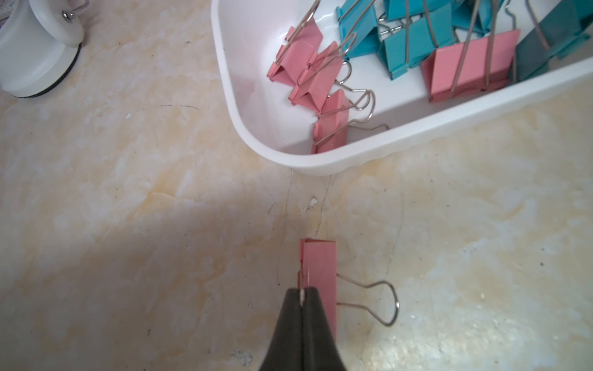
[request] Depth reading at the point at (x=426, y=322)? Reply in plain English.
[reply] Estimated at 13.4 centimeters.
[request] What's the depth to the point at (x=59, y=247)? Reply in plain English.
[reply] I'd say 20.5 centimeters.
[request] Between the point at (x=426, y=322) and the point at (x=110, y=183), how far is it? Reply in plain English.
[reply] About 29.4 centimeters apart.
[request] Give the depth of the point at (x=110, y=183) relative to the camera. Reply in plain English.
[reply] The depth is 20.9 centimeters.
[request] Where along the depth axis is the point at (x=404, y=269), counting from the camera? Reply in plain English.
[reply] Roughly 14.3 centimeters.
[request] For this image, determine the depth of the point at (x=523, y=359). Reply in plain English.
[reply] Somewhere near 12.1 centimeters.
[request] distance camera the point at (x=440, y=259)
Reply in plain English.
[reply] Its depth is about 14.0 centimeters.
